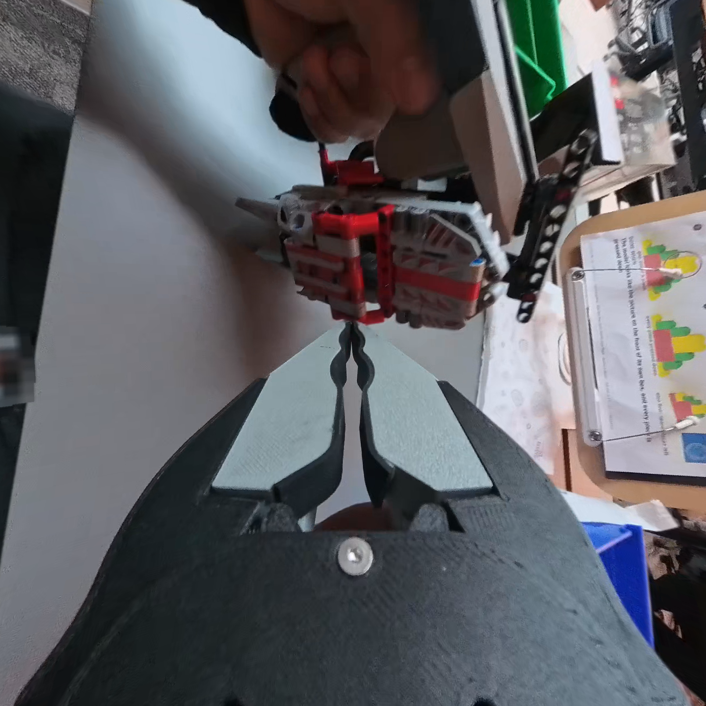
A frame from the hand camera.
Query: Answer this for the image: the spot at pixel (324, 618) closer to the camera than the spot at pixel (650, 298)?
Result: Yes
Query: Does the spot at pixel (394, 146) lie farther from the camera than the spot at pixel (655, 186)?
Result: No
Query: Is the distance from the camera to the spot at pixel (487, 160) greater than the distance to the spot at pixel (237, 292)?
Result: No
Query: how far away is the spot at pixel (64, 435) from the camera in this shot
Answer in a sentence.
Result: The spot at pixel (64, 435) sits 156 mm from the camera.
